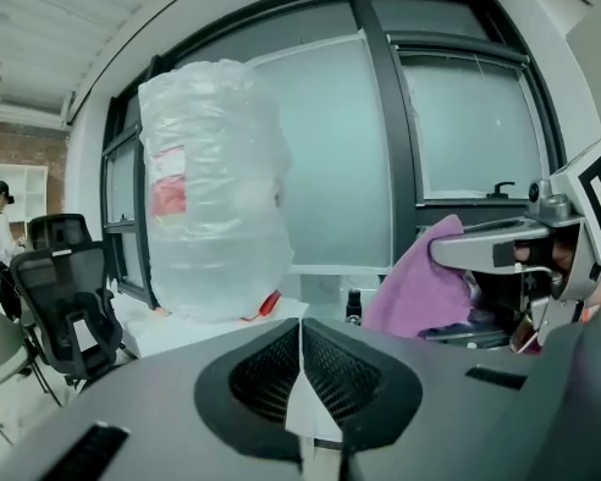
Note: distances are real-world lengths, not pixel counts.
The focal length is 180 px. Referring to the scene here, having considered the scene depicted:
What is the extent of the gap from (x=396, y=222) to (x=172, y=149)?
722mm

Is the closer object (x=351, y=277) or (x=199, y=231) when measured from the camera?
(x=199, y=231)

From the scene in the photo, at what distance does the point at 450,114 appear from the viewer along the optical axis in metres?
0.566

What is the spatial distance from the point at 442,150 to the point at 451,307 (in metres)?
0.789

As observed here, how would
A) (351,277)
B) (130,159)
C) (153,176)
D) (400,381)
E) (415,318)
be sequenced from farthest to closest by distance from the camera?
(130,159)
(351,277)
(153,176)
(415,318)
(400,381)

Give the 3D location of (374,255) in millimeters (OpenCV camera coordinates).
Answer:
(328, 70, 788)

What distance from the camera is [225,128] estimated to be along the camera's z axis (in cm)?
22.3

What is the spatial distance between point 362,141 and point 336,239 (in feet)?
1.511

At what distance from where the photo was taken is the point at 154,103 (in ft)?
0.626

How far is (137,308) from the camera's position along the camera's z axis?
1.217 metres

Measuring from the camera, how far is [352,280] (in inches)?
39.85

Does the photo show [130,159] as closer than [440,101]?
No

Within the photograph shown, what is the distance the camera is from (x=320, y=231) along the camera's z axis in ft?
2.790

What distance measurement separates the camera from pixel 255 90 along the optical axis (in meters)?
0.240

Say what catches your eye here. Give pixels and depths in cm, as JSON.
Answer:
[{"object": "bottle", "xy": [210, 193], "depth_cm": 23.2}, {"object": "cloth", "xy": [429, 283], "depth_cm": 14.6}]

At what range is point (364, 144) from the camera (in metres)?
0.725

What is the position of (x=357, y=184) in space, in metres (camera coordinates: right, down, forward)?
(0.249, -0.242, 0.765)

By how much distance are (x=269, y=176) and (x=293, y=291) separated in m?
1.122
